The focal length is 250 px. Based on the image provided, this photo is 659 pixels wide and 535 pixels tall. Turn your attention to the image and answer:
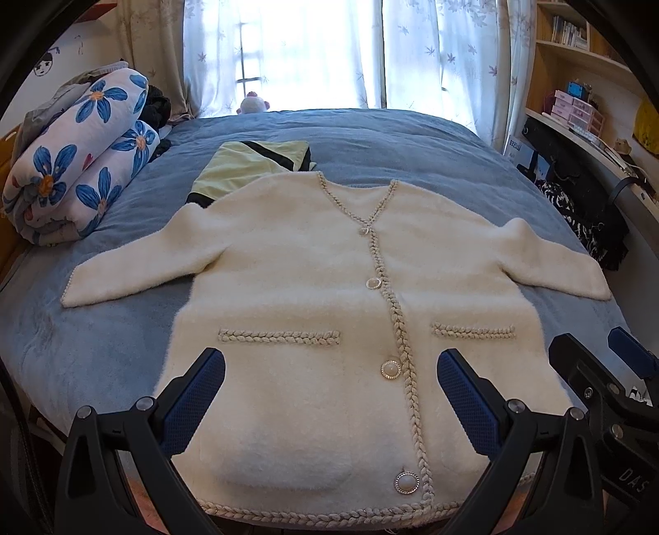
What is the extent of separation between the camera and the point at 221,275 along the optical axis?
370 mm

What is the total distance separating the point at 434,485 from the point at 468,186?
69.6 centimetres

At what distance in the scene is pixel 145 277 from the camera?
0.360 meters

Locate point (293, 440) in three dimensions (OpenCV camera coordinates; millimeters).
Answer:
(-33, 152, 203)

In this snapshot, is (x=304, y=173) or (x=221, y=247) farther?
(x=304, y=173)

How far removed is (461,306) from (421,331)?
0.078m

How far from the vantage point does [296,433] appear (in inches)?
8.23

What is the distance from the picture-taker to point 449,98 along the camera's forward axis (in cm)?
106.0

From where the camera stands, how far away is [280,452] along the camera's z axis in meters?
0.194

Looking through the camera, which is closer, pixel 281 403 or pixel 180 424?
pixel 180 424

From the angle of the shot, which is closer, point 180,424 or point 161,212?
point 180,424

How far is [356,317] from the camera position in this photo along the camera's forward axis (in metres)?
0.298

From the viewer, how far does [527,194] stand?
1.984 feet

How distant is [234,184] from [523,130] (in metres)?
1.421

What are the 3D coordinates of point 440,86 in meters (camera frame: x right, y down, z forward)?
(0.601, -1.039, 0.975)

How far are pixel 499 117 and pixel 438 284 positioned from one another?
1322 millimetres

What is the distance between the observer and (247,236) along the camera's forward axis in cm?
42.0

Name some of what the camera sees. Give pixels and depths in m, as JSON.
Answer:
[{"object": "cream cardigan", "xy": [330, 296], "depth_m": 0.326}]
